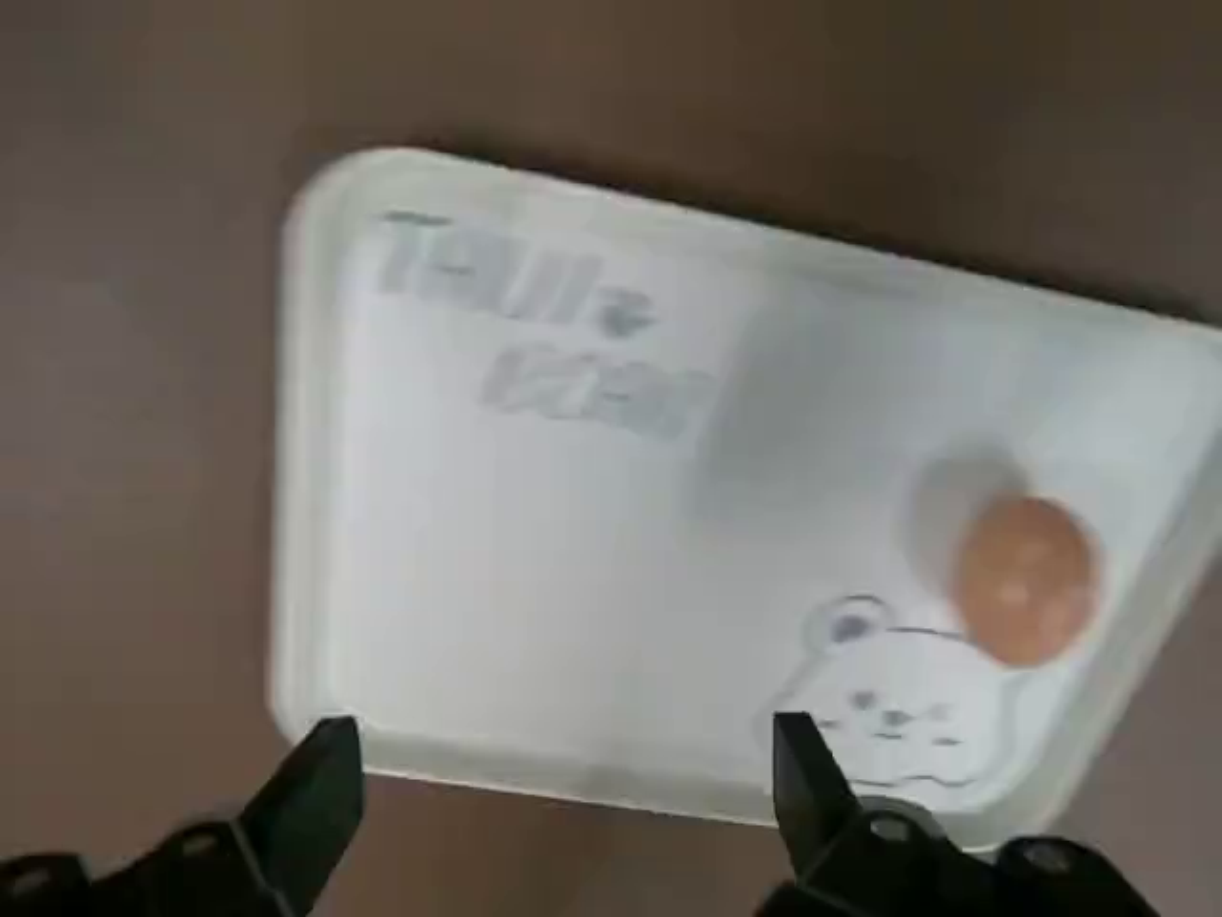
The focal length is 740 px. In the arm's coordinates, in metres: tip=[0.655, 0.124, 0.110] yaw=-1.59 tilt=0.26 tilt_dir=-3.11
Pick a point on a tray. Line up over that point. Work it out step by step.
Tray: at (634, 467)
Going straight down, the gripper lands at: (584, 513)
Error right in the picture: about 0.018 m
Error up in the picture: about 0.016 m
Picture right, in the arm's axes = (cos(yaw), sin(yaw)) = (cos(-1.59), sin(-1.59)) = (-0.019, -1.000)
Picture up, in the arm's axes = (-sin(yaw), cos(yaw)) = (1.000, -0.019)
Move = error right * picture right + error up * picture up = 0.018 * (-0.019, -1.000) + 0.016 * (1.000, -0.019) = (0.016, -0.018) m
Target = tip + move = (0.655, 0.124) + (0.016, -0.018) = (0.671, 0.106) m
Length of the move = sqrt(0.016^2 + (-0.018)^2) = 0.024 m
Lined up already (within 0.02 m)? 0.024 >= 0.02, so no
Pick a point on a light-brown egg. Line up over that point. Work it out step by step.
Light-brown egg: at (1024, 568)
Going straight down, the gripper lands at: (584, 513)
Error right in the picture: about 0.145 m
Error up in the picture: about -0.015 m
Picture right, in the arm's axes = (cos(yaw), sin(yaw)) = (cos(-1.59), sin(-1.59)) = (-0.019, -1.000)
Picture up, in the arm's axes = (-sin(yaw), cos(yaw)) = (1.000, -0.019)
Move = error right * picture right + error up * picture up = 0.145 * (-0.019, -1.000) + (-0.015) * (1.000, -0.019) = (-0.018, -0.145) m
Target = tip + move = (0.655, 0.124) + (-0.018, -0.145) = (0.637, -0.021) m
Length of the move = sqrt((-0.018)^2 + (-0.145)^2) = 0.146 m
Lined up already (within 0.02 m)? 0.146 >= 0.02, so no
